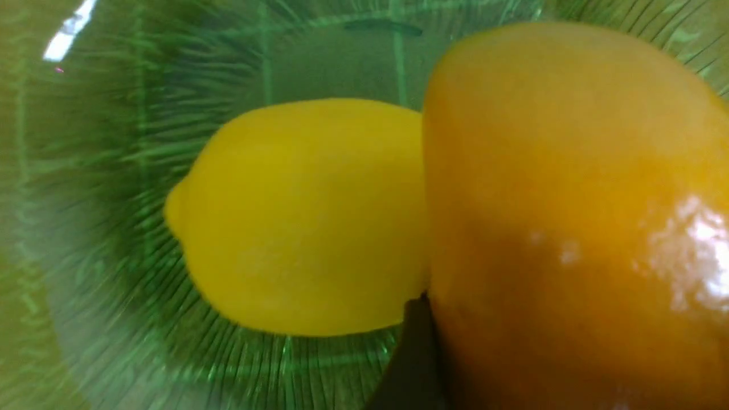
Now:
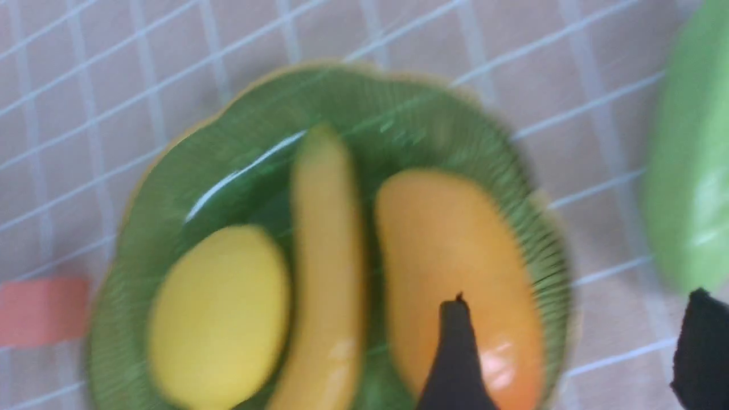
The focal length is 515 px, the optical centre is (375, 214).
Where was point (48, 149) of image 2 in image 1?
out of view
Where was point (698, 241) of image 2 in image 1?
out of view
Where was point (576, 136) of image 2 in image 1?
out of view
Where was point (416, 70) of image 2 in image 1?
out of view
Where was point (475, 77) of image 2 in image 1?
out of view
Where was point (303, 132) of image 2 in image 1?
out of view
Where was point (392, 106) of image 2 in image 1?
out of view
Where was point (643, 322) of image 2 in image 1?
out of view
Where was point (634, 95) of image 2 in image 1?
out of view
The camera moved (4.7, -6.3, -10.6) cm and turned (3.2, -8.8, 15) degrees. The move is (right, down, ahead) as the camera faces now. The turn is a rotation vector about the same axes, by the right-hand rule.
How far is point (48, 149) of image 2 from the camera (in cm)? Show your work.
Match in image 1: out of view, so can't triangulate
Depth by eye: about 36.5 cm
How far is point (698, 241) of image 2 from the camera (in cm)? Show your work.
Match in image 1: out of view, so can't triangulate
Depth by eye: about 21.8 cm
